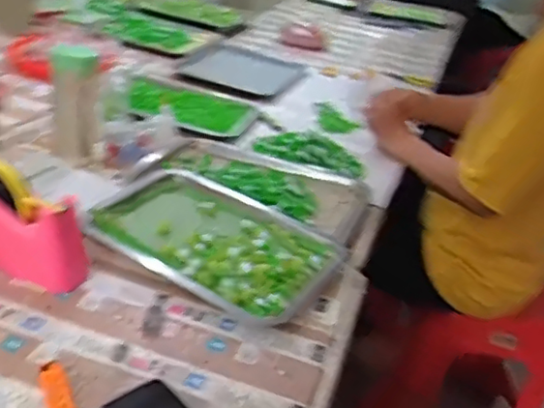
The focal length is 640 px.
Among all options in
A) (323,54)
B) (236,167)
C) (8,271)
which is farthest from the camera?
(323,54)

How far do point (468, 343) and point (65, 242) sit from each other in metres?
0.97

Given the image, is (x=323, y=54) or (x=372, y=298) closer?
(x=372, y=298)

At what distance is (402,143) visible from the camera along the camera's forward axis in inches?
48.59

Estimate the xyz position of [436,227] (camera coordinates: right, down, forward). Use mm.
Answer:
(314, 47, 1251)

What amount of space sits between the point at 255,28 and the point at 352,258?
1.40 meters

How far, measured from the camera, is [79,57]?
929 mm

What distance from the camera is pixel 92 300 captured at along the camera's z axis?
2.390 feet

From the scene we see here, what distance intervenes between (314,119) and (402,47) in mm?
955

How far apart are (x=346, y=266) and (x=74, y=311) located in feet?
1.18

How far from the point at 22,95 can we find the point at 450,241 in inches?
35.73

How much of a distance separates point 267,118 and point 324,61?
0.59 metres

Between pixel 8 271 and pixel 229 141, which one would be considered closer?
pixel 8 271

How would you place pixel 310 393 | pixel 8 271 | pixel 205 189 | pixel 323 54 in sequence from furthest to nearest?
pixel 323 54, pixel 205 189, pixel 8 271, pixel 310 393

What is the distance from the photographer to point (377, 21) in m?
2.52

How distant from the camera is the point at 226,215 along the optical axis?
90.7 cm

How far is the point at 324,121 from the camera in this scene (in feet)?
4.75

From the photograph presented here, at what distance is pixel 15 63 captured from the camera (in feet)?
4.73

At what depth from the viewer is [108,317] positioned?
2.273ft

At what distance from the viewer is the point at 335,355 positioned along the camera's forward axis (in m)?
0.71

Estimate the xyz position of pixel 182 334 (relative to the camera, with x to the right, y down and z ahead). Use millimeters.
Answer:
(-100, 146, 698)

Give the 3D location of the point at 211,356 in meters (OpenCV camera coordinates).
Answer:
(-0.065, 0.164, 0.672)

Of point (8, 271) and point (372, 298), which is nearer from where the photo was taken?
point (8, 271)
